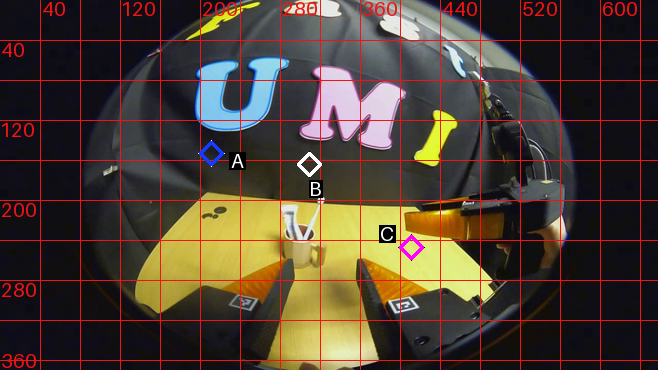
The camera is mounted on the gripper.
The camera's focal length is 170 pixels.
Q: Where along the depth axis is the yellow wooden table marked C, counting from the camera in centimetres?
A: 53.6 cm, roughly.
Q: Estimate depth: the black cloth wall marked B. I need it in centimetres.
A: 62.0 cm or so.
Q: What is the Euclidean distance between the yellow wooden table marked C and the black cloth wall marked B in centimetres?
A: I'd say 53.5 cm.
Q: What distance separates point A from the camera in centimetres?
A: The depth is 50.9 cm.
